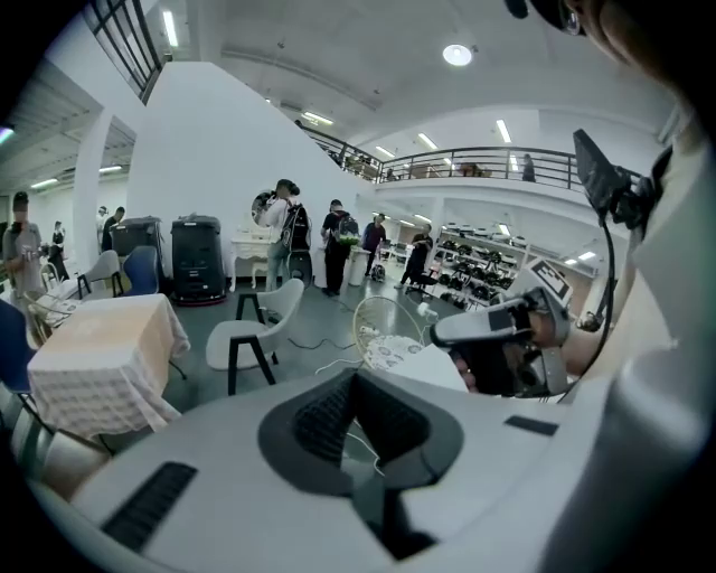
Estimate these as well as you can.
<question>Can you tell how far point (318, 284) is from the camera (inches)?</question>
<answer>~118.6 in.</answer>
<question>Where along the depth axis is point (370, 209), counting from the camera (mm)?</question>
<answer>~5408 mm.</answer>
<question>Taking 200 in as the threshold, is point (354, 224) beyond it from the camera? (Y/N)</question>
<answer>N.</answer>
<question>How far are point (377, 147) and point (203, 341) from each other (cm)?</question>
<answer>~743.8 cm.</answer>
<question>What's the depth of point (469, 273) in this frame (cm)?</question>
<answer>~319.0 cm.</answer>
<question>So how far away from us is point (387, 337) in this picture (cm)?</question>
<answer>~100.3 cm.</answer>
